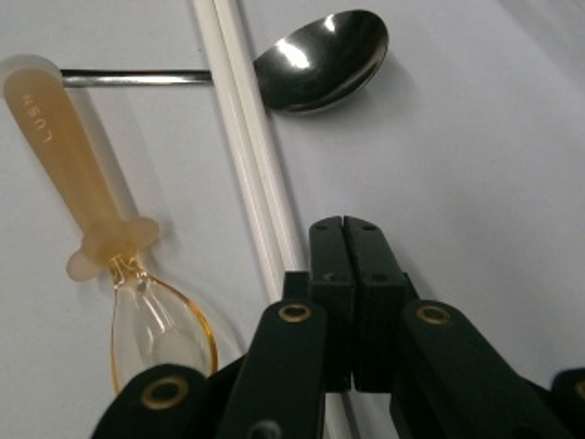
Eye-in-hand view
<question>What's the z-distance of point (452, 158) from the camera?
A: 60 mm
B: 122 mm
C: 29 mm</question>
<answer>B</answer>
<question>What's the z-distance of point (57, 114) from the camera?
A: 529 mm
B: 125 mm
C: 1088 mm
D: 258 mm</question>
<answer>B</answer>
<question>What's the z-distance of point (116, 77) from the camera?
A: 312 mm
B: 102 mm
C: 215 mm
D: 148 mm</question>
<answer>D</answer>
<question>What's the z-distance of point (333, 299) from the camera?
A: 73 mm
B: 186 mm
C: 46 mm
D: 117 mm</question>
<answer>A</answer>
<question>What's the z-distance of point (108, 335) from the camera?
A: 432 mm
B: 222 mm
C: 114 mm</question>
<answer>C</answer>
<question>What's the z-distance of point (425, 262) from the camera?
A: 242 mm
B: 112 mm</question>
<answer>B</answer>
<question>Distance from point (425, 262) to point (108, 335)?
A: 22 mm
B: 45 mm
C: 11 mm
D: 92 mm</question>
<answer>D</answer>
